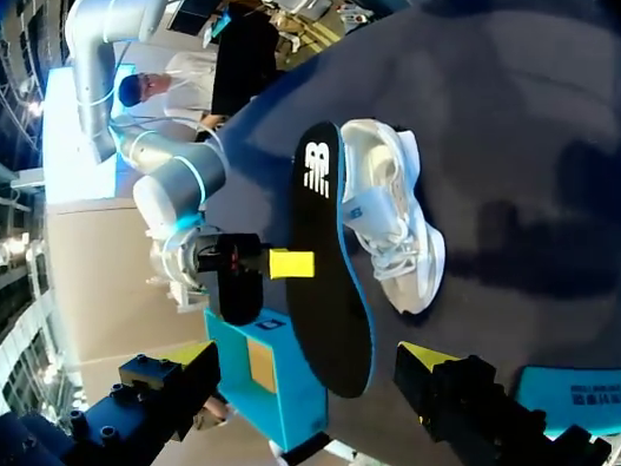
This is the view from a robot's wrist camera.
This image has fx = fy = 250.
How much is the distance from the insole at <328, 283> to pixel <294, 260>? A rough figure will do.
About 4 cm.
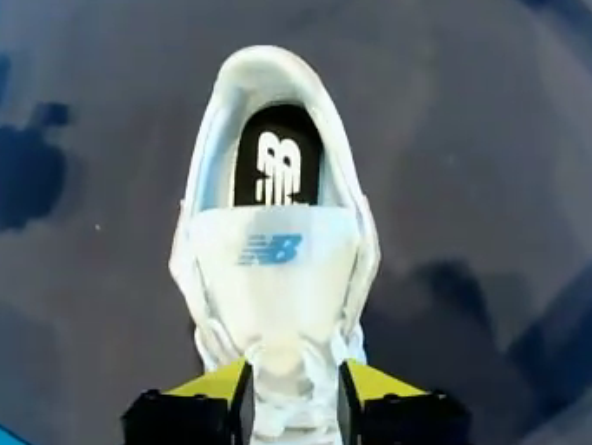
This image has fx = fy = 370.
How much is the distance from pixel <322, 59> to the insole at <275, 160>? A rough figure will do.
About 12 cm.
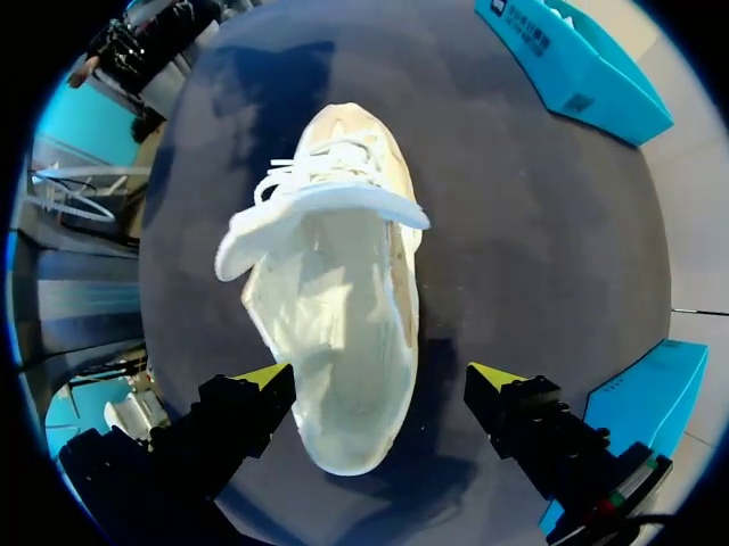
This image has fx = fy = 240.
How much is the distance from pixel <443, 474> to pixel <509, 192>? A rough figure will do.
About 34 cm.
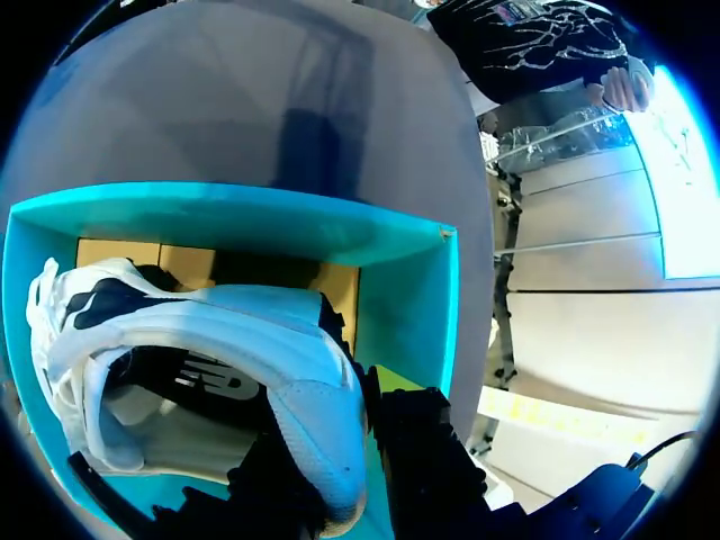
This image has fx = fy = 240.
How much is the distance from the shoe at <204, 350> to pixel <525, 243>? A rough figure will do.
About 177 cm.
